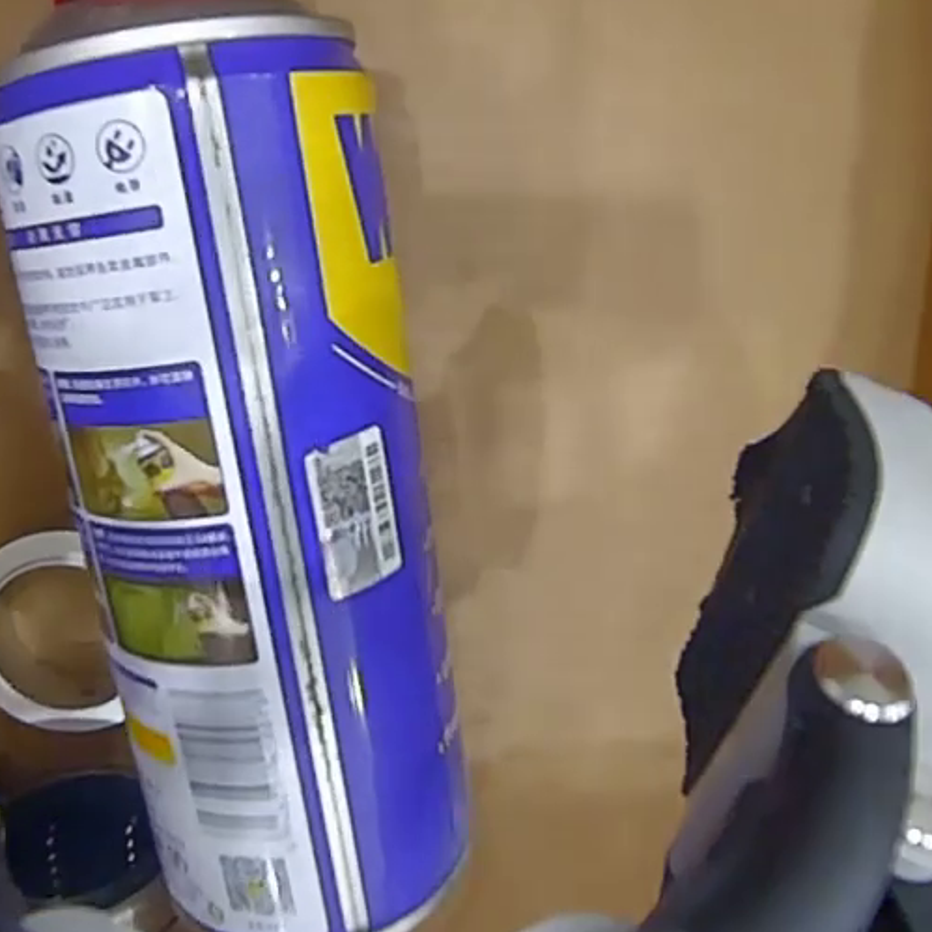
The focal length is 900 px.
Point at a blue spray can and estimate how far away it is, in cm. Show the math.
Location: (243, 381)
Opposite edges: (49, 407), (405, 340)
Size in pixels = sqrt((405 - 49)**2 + (407 - 340)**2) = 362 px
Physical size ~ 5.8 cm
Distance = focal length * physical size / size in pixels = 900 * 5.8 / 362 = 14.4 cm
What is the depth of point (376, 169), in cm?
14.5
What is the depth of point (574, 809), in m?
0.23
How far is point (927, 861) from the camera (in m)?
0.07
